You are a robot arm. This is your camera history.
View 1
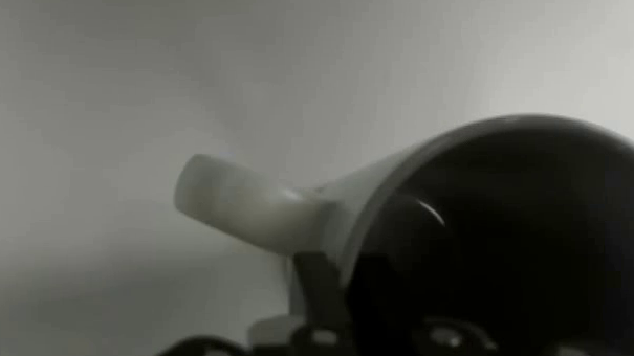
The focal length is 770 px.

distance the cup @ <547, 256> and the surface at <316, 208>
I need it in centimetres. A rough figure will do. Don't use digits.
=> Seven centimetres
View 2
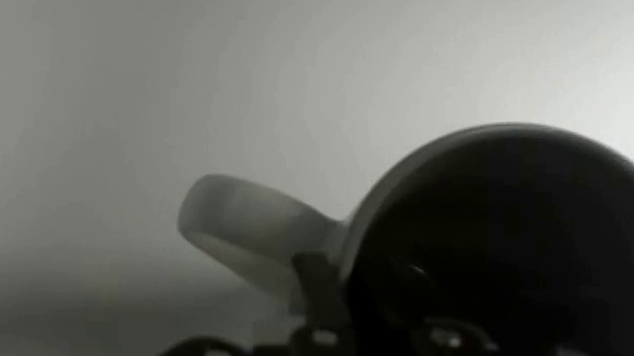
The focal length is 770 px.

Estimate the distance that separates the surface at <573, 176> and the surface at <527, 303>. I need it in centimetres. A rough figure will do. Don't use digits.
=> Five centimetres
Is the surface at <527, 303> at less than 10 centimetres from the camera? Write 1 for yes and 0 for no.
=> 0
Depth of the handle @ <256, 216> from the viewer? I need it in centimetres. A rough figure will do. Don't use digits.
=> Twenty-one centimetres
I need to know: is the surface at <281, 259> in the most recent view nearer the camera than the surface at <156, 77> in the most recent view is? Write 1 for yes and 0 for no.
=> 1
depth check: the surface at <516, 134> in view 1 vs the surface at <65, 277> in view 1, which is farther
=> The surface at <65, 277> in view 1
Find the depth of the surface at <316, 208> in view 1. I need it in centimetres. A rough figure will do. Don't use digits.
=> Twenty-one centimetres
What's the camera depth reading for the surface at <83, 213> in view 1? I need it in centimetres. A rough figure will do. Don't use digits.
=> Twenty-seven centimetres
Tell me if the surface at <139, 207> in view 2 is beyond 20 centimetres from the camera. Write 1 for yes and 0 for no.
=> 1
